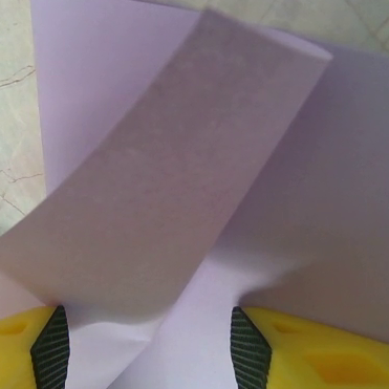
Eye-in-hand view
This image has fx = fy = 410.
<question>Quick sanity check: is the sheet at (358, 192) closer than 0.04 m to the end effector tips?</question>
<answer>no</answer>
